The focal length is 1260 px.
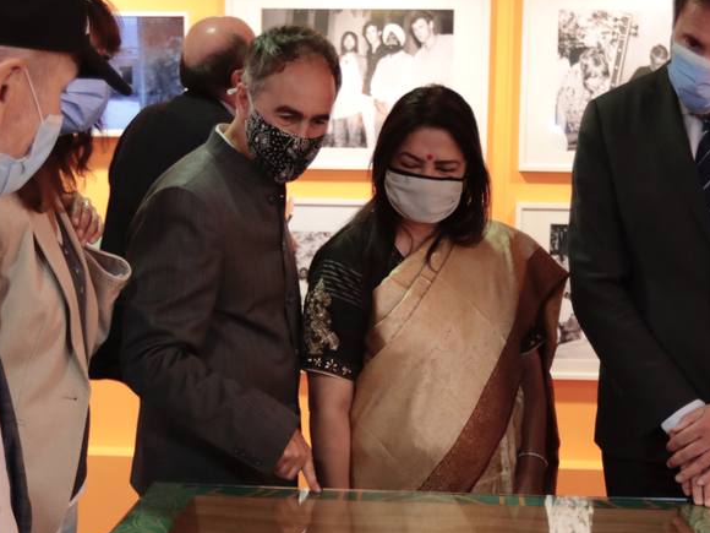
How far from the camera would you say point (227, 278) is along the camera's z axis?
254 centimetres

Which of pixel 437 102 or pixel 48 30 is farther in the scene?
pixel 437 102

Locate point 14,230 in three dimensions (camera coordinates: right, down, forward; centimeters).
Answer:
(-56, -6, 205)

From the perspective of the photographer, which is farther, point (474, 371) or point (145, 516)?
point (474, 371)

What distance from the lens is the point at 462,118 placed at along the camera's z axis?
263 centimetres

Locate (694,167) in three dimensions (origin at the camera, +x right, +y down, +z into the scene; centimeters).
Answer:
(69, -20, 260)

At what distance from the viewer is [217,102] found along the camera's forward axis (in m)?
4.16

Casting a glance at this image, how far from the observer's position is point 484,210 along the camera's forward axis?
8.91ft

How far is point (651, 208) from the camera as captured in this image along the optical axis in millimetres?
2591

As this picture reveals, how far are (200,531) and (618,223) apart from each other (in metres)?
1.17

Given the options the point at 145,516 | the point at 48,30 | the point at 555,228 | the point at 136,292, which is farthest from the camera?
the point at 555,228

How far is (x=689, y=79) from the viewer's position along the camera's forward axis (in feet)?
8.44

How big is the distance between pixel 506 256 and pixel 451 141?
0.29 meters

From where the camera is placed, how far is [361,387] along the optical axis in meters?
2.64

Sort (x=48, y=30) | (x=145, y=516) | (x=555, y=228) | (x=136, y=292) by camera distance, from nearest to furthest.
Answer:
1. (x=48, y=30)
2. (x=145, y=516)
3. (x=136, y=292)
4. (x=555, y=228)

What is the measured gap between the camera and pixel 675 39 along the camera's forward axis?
2629 millimetres

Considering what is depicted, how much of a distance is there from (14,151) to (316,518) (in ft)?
2.82

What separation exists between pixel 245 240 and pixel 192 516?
694 millimetres

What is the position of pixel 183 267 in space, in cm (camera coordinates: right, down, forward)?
(-34, 0, 244)

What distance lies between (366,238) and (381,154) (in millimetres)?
180

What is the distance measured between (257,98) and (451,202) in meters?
0.45

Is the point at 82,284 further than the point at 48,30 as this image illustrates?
Yes

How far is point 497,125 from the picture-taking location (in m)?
5.40
